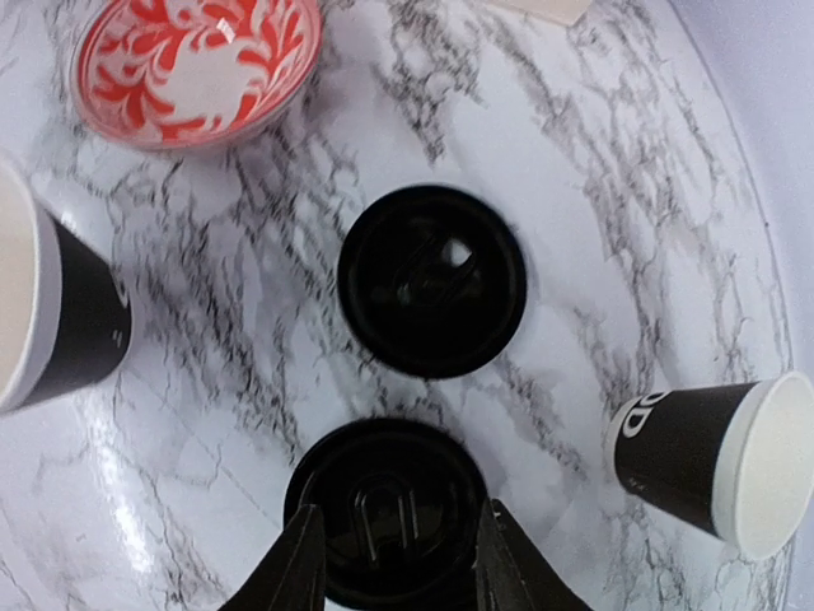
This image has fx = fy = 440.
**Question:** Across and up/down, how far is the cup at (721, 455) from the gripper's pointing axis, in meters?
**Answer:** 0.136 m right, then 0.032 m down

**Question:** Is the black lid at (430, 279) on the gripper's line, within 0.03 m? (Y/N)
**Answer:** Y

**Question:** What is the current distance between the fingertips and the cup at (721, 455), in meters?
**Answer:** 0.145 m

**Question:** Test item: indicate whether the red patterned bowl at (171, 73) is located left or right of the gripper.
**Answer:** left

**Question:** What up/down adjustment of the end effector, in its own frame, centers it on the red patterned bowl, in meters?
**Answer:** 0.114 m up

